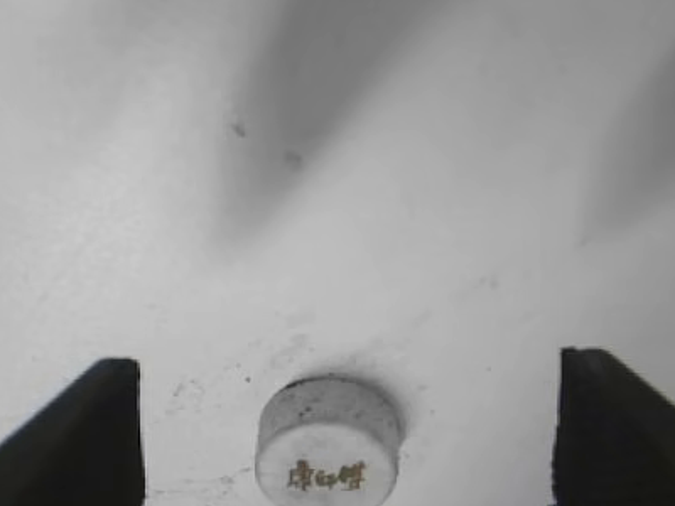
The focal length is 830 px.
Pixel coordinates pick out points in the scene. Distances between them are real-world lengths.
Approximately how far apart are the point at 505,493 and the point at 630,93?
0.10 m

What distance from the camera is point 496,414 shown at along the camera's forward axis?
17.2 cm

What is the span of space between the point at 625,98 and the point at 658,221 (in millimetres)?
25

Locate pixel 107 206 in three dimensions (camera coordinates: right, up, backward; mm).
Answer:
(-42, 8, -151)

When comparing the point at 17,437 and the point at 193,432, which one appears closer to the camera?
the point at 17,437

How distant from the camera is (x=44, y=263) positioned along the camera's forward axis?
0.16 m

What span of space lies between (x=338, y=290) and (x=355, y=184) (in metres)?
0.02

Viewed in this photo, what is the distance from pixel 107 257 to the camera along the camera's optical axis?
15.7 cm

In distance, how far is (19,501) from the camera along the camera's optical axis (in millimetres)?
82

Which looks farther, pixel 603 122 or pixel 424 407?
pixel 424 407

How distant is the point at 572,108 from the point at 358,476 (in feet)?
0.27

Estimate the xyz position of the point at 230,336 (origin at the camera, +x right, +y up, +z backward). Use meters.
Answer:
(-0.021, -0.017, -0.165)

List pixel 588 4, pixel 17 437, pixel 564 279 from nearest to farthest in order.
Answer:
pixel 17 437
pixel 588 4
pixel 564 279

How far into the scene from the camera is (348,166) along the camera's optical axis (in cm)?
14.3

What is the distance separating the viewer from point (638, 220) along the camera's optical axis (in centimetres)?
14.5

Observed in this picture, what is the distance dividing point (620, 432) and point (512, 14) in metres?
0.07

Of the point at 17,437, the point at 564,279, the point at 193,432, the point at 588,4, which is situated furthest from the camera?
the point at 193,432

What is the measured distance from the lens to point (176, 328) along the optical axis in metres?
0.17

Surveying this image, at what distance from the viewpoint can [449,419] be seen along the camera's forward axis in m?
0.17

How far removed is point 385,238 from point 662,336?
5.7 cm

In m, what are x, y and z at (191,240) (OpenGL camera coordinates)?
(-0.027, 0.002, -0.153)

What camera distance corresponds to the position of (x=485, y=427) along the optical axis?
174mm

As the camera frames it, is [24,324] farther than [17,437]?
Yes
